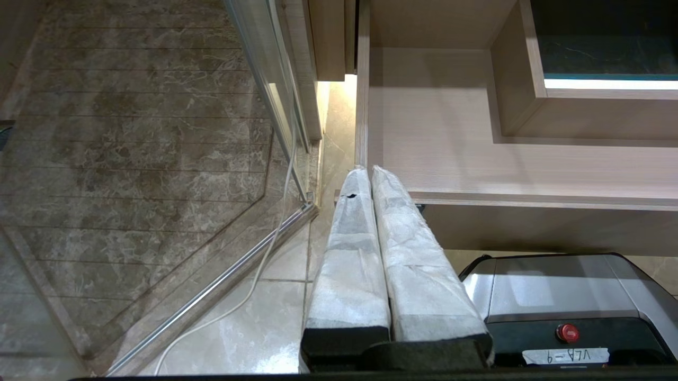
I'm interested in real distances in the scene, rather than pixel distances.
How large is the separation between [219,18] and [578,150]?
96.8cm

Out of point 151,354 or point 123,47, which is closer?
point 151,354

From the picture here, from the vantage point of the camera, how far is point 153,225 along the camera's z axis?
795mm

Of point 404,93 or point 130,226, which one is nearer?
point 404,93

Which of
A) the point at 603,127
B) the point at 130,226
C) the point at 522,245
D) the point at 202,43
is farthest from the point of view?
the point at 202,43

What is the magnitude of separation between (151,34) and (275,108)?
2.730 ft

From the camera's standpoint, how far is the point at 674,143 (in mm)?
594

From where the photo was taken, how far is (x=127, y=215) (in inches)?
31.68

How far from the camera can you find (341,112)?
933mm

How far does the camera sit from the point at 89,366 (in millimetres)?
695

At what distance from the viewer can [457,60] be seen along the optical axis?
2.156 feet

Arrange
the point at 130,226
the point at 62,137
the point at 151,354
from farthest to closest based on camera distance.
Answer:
1. the point at 62,137
2. the point at 130,226
3. the point at 151,354

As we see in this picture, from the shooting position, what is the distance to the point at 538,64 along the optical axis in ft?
1.642

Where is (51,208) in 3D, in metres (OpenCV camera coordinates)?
(-0.673, 0.033, 0.816)

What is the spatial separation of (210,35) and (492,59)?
78.7 centimetres

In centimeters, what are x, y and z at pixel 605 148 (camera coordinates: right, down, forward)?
(46.9, -8.1, 59.1)

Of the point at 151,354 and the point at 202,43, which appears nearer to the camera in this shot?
the point at 151,354

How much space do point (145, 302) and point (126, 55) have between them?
2.346 feet

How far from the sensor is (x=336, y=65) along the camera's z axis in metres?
0.673

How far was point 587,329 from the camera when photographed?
1.705 feet

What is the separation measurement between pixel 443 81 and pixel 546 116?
189mm

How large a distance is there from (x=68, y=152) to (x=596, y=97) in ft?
3.685

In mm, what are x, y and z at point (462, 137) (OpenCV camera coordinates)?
(221, -100, 601)
